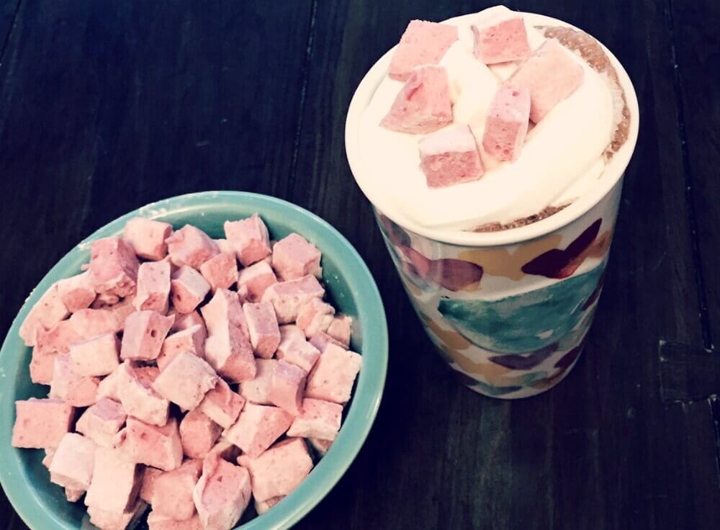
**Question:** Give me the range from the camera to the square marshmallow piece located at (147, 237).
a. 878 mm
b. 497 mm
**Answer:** b.

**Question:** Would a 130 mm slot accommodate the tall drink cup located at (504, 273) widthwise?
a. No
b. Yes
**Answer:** b.

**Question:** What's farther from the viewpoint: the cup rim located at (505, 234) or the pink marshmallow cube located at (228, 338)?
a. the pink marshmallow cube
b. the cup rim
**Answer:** a.

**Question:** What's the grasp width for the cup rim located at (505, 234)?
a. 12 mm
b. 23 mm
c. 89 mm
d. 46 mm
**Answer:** c.

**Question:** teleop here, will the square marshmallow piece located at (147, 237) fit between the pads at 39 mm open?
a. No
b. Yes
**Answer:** b.

